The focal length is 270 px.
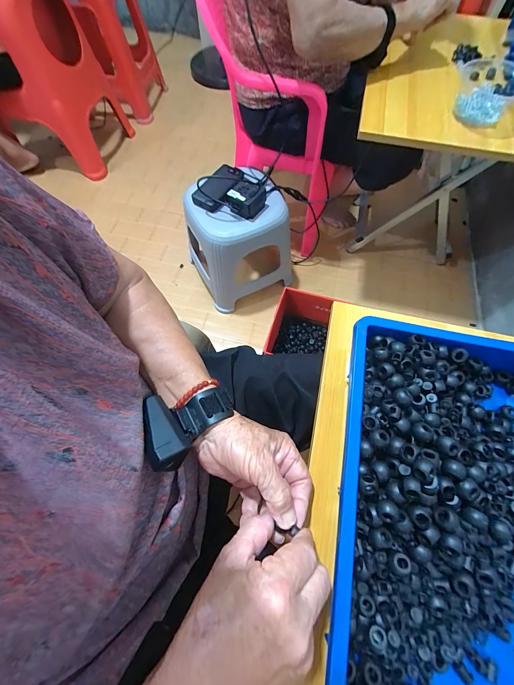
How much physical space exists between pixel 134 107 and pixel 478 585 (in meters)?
2.023

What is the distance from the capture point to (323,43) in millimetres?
534

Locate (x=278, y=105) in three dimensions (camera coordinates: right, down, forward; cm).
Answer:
(5.5, -60.0, 68.1)

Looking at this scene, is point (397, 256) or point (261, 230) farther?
point (397, 256)

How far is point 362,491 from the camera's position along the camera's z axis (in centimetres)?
24.4

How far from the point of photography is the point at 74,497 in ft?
0.641

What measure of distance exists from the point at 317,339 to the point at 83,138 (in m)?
1.280

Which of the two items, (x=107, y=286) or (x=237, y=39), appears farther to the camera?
(x=237, y=39)

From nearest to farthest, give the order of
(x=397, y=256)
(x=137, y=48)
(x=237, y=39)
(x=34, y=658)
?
(x=34, y=658), (x=237, y=39), (x=397, y=256), (x=137, y=48)

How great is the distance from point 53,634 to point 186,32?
2725 millimetres

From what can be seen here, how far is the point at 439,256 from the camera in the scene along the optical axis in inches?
39.04

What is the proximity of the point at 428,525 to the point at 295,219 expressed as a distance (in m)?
1.159

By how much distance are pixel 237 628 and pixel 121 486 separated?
0.120 metres

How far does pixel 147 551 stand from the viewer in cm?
24.3

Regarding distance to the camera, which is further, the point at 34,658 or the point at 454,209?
the point at 454,209

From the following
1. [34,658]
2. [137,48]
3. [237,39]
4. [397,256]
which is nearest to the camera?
[34,658]

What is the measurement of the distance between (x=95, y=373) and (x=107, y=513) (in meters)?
0.106

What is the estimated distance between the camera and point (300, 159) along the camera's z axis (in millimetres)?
789

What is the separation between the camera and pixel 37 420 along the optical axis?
16.2cm

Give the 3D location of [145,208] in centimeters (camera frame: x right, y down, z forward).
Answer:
(-50.7, -61.0, 122.6)

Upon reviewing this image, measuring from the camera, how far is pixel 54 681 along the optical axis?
0.806 feet

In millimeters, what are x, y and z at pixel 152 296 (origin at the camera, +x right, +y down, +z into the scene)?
(-121, -54, 314)

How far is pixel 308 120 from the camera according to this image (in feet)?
2.254
